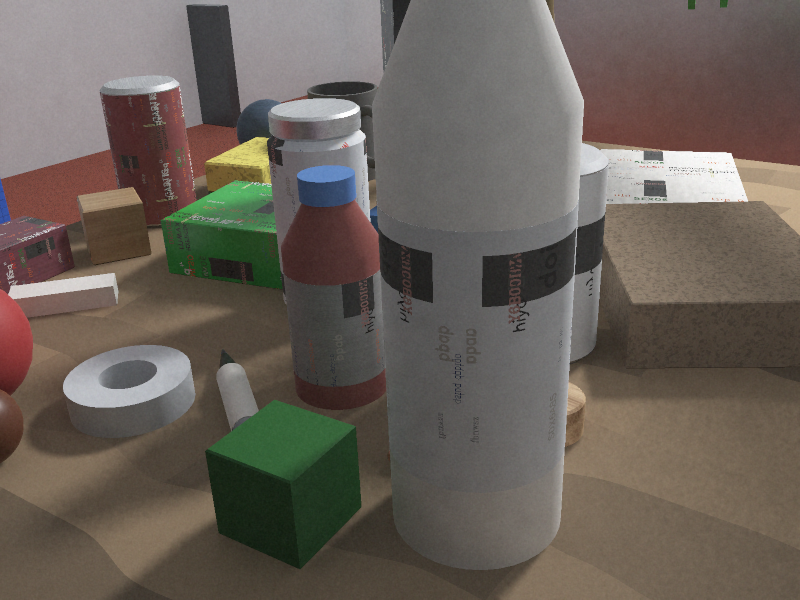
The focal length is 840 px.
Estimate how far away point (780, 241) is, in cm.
54.7
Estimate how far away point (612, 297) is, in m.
0.528
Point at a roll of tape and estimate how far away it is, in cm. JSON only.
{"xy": [134, 403], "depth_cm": 44.2}
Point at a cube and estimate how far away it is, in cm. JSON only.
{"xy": [285, 481], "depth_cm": 33.4}
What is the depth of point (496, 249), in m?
0.288
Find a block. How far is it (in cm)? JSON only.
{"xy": [66, 295], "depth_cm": 58.6}
